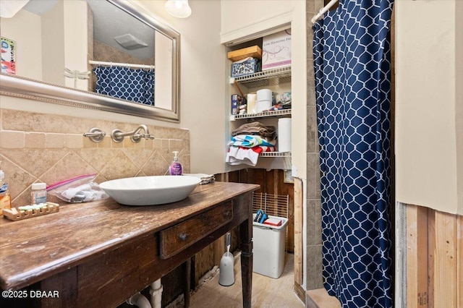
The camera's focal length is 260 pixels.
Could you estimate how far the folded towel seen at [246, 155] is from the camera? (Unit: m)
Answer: 1.710 m
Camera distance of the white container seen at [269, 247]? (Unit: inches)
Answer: 65.9 in
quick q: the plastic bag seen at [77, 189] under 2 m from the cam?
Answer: yes
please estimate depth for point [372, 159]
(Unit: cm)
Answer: 112.2 cm
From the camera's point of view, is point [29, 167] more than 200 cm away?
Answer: no
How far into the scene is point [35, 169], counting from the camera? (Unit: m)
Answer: 0.910 m
